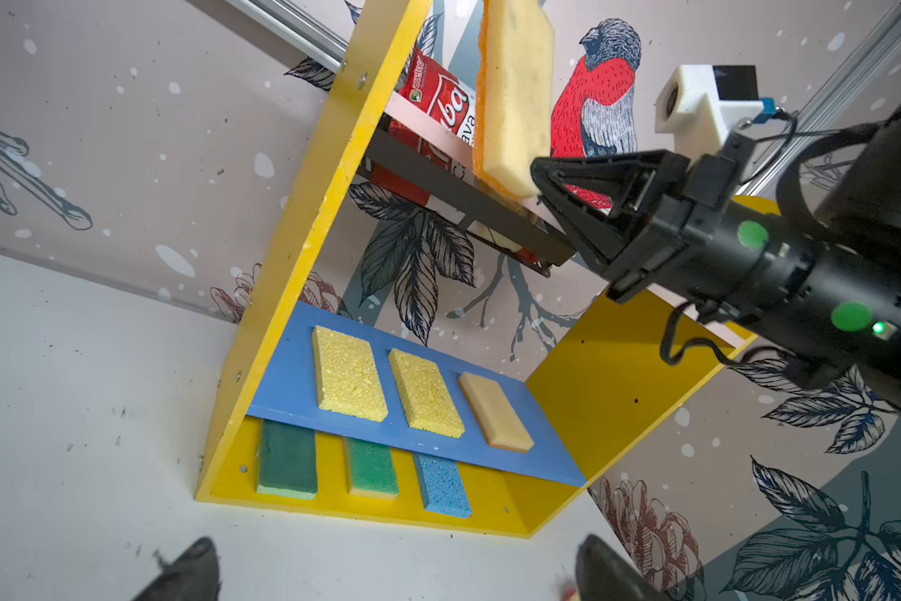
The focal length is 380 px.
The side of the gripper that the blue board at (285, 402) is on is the left.
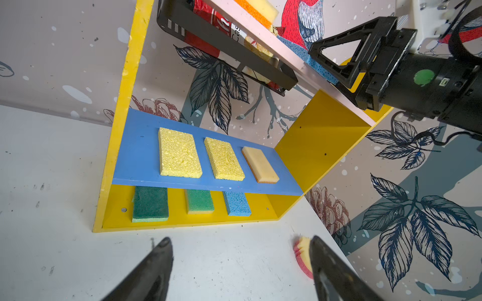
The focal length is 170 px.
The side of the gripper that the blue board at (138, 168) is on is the left.
